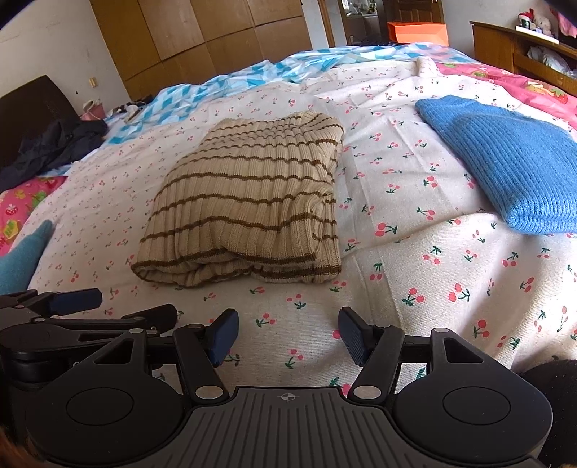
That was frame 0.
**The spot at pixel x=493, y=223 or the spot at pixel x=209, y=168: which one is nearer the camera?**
The spot at pixel x=493, y=223 is the nearer one.

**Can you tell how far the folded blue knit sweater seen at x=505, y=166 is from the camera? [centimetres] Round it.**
About 16 centimeters from the camera.

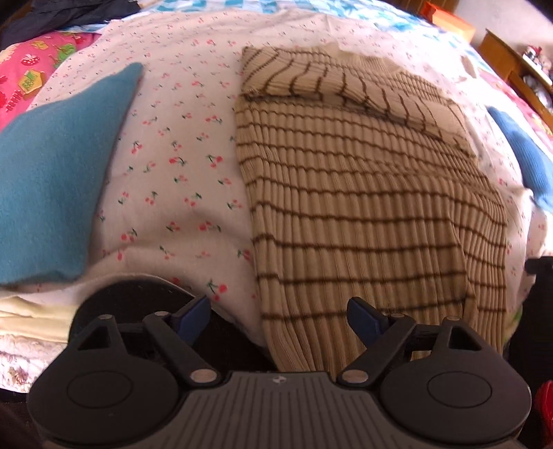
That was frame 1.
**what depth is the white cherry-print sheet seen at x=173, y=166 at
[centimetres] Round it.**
Roughly 22 centimeters.

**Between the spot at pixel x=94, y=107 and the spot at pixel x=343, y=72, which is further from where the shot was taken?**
It would be the spot at pixel x=343, y=72.

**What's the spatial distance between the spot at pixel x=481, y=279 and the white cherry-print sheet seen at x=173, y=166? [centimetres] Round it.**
Somewhere around 34 centimeters.

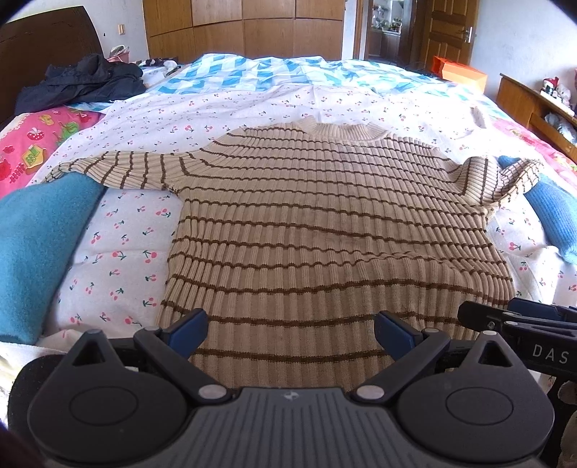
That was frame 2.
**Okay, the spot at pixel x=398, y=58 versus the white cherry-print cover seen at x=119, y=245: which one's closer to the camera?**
The white cherry-print cover seen at x=119, y=245, it seems.

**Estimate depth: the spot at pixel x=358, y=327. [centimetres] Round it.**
Around 19 centimeters.

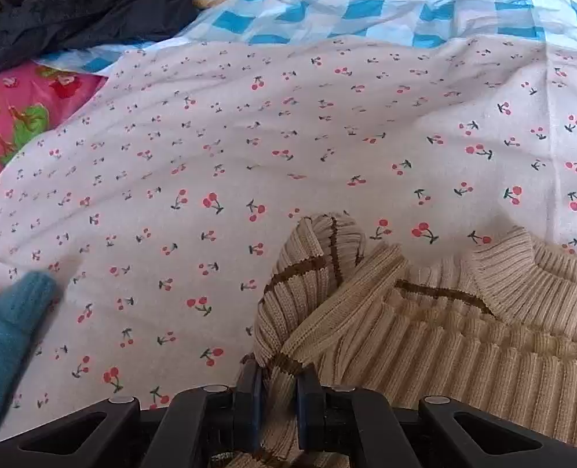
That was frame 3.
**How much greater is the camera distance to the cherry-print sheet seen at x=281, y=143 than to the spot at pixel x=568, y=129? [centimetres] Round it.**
Looks like 9 centimeters.

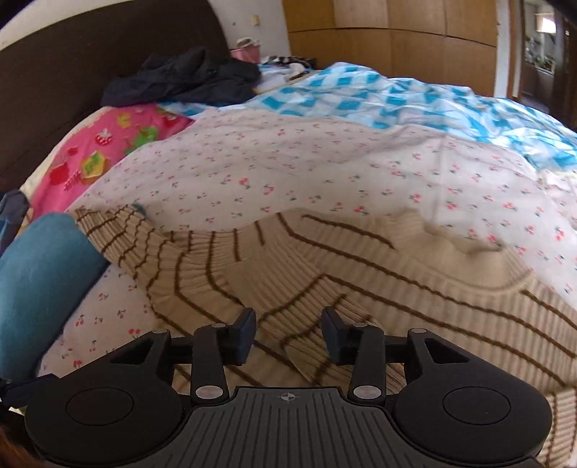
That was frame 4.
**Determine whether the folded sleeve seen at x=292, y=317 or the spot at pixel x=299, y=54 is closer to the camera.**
The folded sleeve seen at x=292, y=317 is closest.

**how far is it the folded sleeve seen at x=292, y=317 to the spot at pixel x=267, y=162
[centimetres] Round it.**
approx 26 centimeters

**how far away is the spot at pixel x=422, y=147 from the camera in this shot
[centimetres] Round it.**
I'd estimate 33 centimeters.

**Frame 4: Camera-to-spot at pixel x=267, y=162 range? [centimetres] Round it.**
Roughly 38 centimeters from the viewpoint.

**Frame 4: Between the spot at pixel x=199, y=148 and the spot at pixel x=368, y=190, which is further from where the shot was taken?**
Farther: the spot at pixel x=199, y=148

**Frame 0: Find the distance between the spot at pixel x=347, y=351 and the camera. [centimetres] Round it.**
Somewhere near 15 centimeters.

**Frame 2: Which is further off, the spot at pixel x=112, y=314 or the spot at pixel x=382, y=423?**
It's the spot at pixel x=112, y=314.

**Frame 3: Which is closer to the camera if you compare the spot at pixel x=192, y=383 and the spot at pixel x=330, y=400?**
The spot at pixel x=330, y=400 is closer to the camera.

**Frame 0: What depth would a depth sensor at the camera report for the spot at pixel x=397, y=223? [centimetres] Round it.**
Maybe 19 centimeters.

